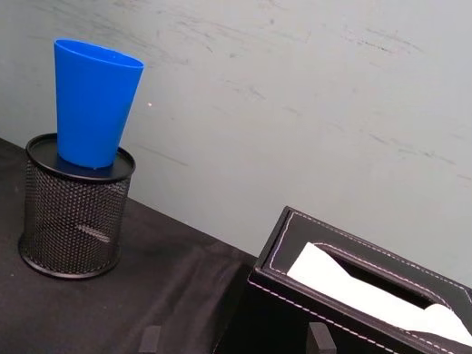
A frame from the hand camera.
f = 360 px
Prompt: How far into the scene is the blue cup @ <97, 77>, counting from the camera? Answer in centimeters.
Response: ~23.6 cm

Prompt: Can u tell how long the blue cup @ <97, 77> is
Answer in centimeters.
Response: ~9.3 cm

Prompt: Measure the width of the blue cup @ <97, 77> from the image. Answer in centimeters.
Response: ~5.0 cm

